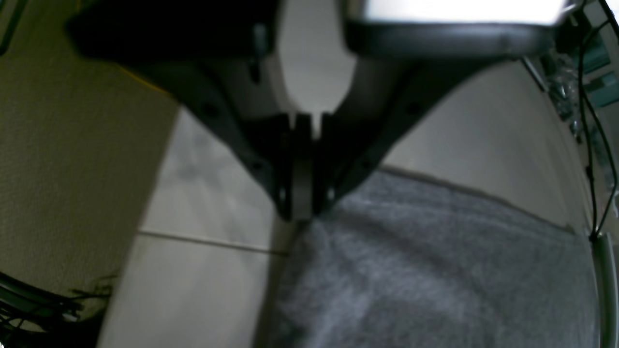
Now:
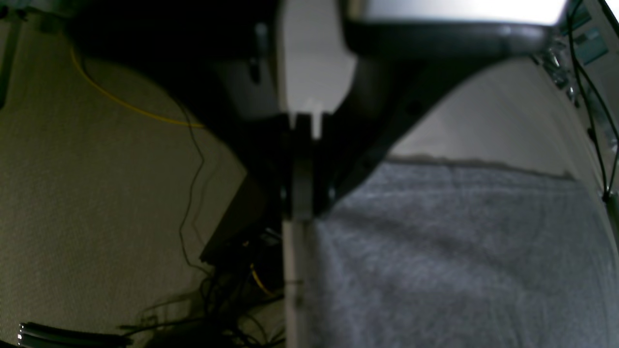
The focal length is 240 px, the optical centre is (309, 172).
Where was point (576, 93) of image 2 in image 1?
[579, 128]
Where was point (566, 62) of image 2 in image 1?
[573, 94]
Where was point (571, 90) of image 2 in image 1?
[575, 124]
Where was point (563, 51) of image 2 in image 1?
[572, 82]
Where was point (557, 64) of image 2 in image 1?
[563, 94]
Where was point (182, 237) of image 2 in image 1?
hidden
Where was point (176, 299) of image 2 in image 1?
hidden
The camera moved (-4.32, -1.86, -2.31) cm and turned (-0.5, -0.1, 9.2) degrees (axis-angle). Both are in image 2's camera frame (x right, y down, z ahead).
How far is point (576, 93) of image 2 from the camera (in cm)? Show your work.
Same point in image 1: (579, 128)
Lens distortion: too large to triangulate
Depth ~ 63.4 cm
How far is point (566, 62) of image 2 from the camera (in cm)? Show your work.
Same point in image 1: (573, 94)
Lens distortion: too large to triangulate
Depth ~ 62.5 cm
